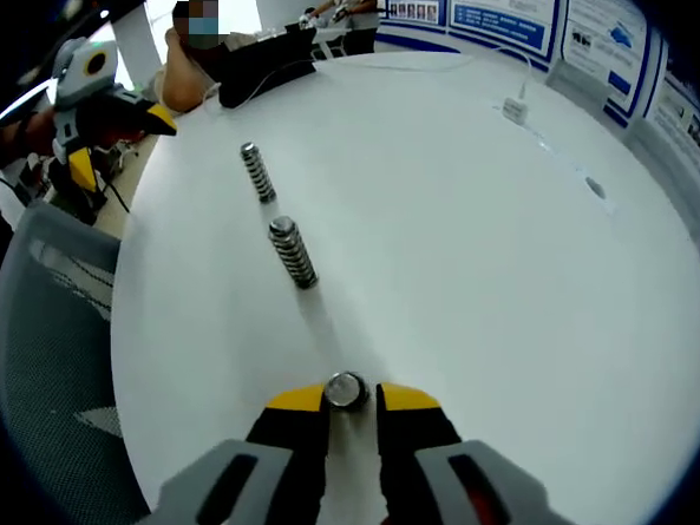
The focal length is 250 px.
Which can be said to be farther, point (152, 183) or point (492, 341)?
point (152, 183)

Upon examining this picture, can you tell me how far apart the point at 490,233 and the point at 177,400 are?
26.4 cm

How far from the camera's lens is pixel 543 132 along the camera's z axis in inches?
10.70

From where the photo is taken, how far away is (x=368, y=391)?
4.73 inches

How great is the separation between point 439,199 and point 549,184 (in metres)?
0.15

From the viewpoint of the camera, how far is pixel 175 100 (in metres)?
0.41

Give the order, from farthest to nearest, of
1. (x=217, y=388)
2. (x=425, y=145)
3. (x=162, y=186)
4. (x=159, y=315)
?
(x=162, y=186)
(x=425, y=145)
(x=159, y=315)
(x=217, y=388)

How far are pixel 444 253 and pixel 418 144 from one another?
5.60 inches

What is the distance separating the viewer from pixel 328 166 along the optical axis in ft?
0.75

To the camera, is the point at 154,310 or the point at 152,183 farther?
the point at 152,183

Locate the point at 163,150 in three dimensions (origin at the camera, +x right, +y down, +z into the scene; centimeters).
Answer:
(-35.4, -21.5, 33.7)

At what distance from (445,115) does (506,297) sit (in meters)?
0.27

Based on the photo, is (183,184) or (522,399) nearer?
(522,399)

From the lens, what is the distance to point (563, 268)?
0.15 meters

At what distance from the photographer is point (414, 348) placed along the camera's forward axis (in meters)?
0.14

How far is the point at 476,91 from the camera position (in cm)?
35.2

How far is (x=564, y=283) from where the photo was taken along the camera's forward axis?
14.3cm

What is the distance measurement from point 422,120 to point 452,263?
0.705ft

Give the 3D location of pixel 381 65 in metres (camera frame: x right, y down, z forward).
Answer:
(0.073, -0.469, 0.450)

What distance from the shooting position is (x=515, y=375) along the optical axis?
116 millimetres

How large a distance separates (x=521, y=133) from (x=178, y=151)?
0.54 meters

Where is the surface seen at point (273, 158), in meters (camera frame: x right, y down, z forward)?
(-0.085, -0.115, 0.249)

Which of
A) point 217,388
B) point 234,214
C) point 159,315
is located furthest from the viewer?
point 234,214
